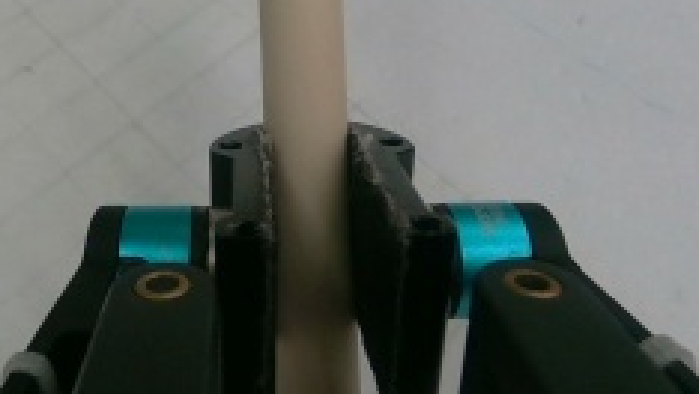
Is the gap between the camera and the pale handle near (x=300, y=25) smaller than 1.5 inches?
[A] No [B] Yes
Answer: A
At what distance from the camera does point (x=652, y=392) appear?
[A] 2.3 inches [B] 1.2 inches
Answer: A
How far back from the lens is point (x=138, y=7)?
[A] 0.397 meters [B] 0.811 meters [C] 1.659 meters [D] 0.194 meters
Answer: D
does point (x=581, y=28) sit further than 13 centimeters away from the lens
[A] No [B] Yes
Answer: B
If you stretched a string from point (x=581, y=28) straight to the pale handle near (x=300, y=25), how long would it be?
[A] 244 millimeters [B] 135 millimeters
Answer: B
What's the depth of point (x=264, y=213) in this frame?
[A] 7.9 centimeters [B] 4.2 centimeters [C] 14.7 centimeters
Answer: A
